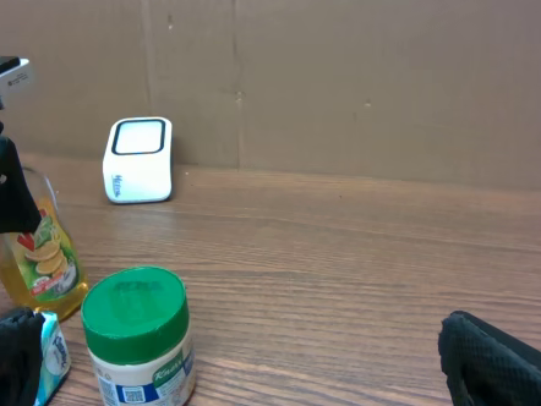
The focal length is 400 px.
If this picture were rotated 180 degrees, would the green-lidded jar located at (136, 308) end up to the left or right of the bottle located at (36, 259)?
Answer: left
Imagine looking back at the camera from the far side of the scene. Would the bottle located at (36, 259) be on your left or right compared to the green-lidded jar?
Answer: right
